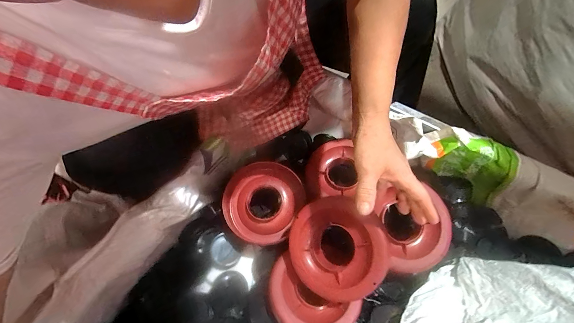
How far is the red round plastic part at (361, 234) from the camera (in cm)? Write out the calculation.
Endpoints: (338, 195), (338, 302)
Actual size ≈ 17.8 cm
Apparent size = 302 - 195 = 107 px
Focal length ≈ 250 px
Distance = focal length × actual size / apparent size = 250 × 17.8 / 107 = 41.6 cm
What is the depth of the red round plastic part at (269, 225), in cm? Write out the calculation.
Endpoints: (221, 201), (305, 201)
Actual size ≈ 17.5 cm
Apparent size = 305 - 221 = 84 px
Distance = focal length × actual size / apparent size = 250 × 17.5 / 84 = 52.1 cm
